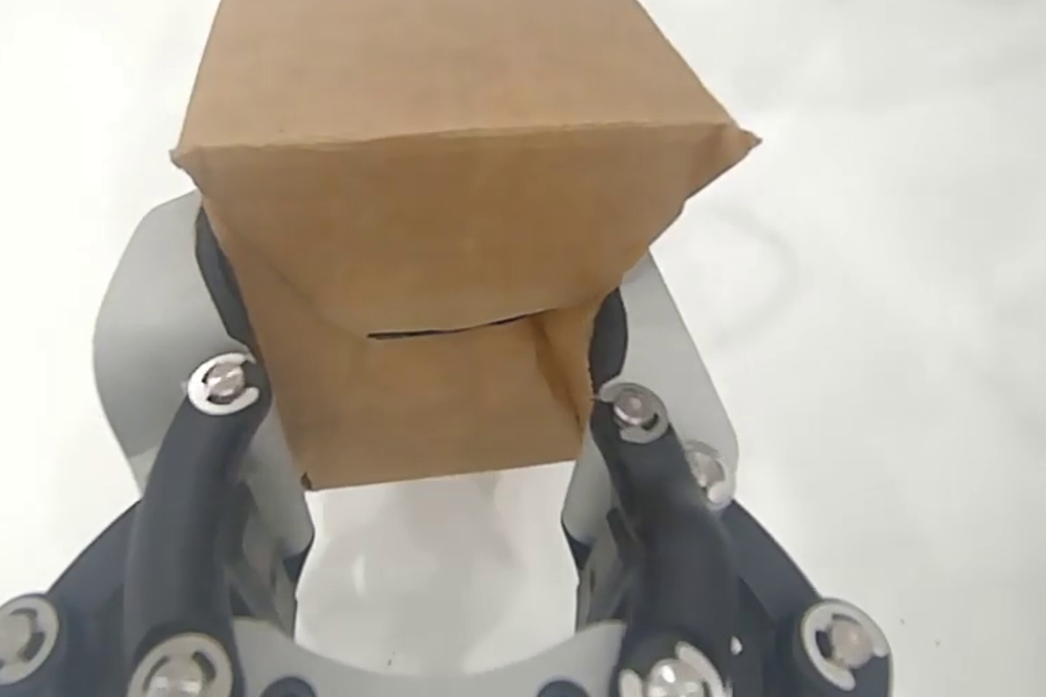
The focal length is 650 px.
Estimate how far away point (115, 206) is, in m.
0.237
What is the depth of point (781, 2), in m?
0.262
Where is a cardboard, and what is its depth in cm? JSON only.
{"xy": [432, 149], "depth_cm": 8.5}
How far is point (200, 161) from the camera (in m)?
0.083
